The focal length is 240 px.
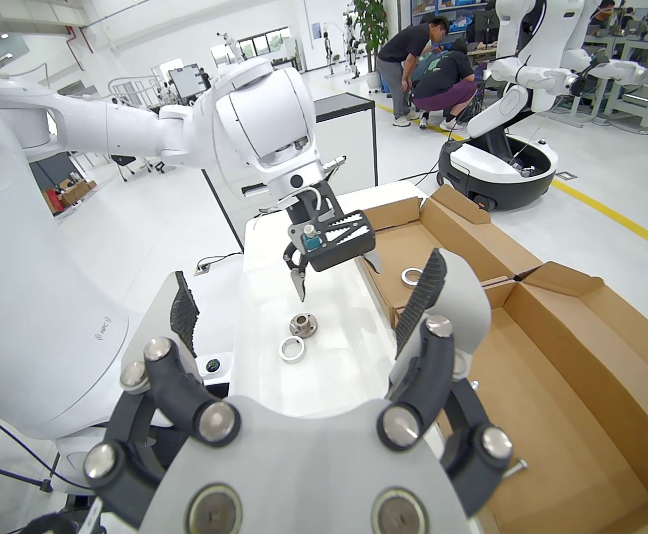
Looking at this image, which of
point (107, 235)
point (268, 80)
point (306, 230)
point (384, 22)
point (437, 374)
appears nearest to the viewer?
point (437, 374)

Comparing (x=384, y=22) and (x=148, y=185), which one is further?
(x=384, y=22)

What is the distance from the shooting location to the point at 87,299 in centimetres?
34.7

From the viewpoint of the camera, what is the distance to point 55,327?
29.7cm

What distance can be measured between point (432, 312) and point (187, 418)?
78 mm

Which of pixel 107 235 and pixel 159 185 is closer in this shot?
pixel 107 235

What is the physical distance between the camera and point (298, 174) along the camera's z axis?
28.2cm

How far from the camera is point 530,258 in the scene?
58.4cm

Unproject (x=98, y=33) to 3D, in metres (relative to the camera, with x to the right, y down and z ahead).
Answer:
(-4.431, -4.671, 4.645)

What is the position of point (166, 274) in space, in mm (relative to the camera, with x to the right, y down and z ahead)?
(-1092, 136, 1839)

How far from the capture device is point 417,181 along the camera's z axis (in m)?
2.178

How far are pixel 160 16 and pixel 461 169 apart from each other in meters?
6.751

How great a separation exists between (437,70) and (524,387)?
3443 mm

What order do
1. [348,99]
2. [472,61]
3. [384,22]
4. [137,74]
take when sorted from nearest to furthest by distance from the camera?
[348,99]
[472,61]
[384,22]
[137,74]

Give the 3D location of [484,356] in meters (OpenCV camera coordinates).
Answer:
(0.277, 0.161, 0.373)

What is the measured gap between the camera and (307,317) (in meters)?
0.478

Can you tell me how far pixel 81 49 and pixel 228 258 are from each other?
22.285 ft

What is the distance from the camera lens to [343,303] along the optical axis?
1.688 feet

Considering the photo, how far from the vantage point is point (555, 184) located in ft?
5.638

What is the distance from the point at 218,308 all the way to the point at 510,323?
137.3 centimetres

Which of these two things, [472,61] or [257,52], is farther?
[257,52]

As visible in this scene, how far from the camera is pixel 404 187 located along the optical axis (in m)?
0.827

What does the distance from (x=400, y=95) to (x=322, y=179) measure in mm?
3825
